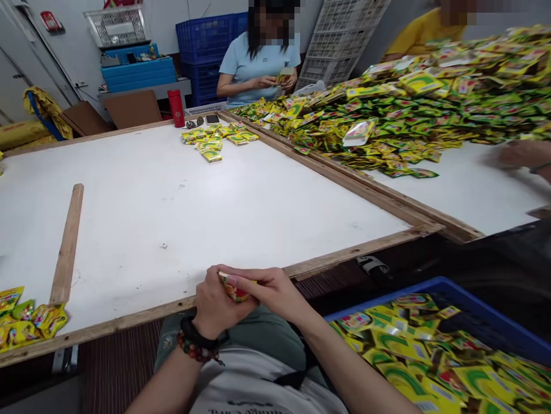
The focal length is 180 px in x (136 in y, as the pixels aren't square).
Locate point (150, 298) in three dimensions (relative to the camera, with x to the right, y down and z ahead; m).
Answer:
(-0.231, 0.249, 0.296)

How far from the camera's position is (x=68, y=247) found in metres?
0.28

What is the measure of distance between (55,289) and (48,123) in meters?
2.12

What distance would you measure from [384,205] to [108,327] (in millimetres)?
725

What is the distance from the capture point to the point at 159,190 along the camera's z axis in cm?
51.5

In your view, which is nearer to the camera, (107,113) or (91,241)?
(91,241)

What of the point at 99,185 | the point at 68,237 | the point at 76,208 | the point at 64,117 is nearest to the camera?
the point at 68,237

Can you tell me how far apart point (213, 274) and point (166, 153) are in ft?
2.38

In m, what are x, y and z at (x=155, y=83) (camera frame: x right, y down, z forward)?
(-1.208, -1.815, 1.629)

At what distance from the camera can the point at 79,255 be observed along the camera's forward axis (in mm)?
293

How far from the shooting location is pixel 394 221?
63.0 centimetres

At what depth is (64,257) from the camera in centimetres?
26.1

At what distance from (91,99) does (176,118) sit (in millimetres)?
1835

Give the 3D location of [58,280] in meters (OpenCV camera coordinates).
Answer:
(-0.432, 0.215, 0.228)

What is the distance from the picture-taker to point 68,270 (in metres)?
0.25

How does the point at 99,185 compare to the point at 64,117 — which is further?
the point at 64,117

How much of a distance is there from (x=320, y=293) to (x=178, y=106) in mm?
1464

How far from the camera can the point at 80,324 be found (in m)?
0.22

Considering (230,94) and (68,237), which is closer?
(68,237)

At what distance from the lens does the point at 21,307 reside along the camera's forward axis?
0.18m

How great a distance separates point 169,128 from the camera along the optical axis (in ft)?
2.81

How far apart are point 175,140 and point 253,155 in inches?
15.95

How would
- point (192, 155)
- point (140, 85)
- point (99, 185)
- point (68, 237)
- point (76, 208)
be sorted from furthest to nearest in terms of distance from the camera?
point (140, 85), point (192, 155), point (99, 185), point (76, 208), point (68, 237)
